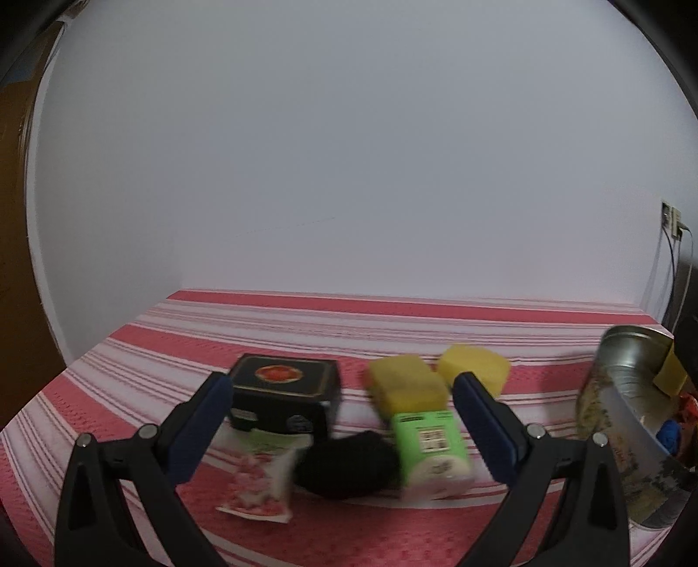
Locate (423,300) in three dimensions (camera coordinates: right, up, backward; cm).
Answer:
(13.9, -0.4, -46.1)

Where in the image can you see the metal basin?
(620, 393)

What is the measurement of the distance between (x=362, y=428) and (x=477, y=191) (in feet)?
1.300

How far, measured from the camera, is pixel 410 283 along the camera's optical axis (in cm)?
47.2

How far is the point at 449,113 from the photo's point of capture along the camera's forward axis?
339 mm

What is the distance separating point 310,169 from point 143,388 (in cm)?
40.8

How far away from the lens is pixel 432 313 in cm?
41.0

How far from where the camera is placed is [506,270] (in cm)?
43.3

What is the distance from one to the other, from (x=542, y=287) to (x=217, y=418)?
0.565m

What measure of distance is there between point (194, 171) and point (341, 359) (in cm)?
46.5

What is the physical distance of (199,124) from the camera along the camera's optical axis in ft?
1.309

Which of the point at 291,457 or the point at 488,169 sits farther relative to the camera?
the point at 488,169

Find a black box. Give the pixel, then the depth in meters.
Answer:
(286, 391), 0.184 meters

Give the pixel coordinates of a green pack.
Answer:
(430, 445)

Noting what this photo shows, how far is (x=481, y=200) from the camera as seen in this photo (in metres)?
0.393

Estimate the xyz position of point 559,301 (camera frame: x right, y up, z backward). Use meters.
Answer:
(0.445, -0.008, -0.428)

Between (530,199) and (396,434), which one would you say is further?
(530,199)

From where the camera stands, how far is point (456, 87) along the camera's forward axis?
1.033 feet

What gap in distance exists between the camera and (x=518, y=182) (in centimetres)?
36.6

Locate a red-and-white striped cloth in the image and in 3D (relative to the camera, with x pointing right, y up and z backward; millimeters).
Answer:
(393,319), at (72, -32, -398)

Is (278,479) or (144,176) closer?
(278,479)

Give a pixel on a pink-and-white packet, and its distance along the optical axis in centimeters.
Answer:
(262, 484), 13.5 centimeters
